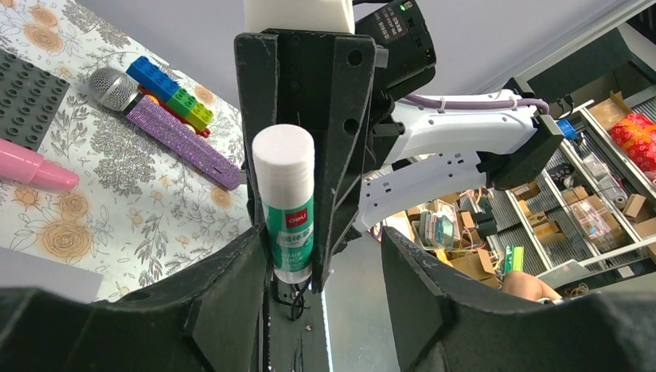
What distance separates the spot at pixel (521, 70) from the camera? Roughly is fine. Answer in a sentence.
From the viewpoint of this photo, the spot at pixel (521, 70) is 73 cm away.
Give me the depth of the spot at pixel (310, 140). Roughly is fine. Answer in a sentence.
The distance from the camera to the spot at pixel (310, 140) is 11 cm.
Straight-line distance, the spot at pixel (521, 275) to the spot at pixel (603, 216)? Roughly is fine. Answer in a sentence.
A straight line from the spot at pixel (521, 275) to the spot at pixel (603, 216) would be 303 cm long.
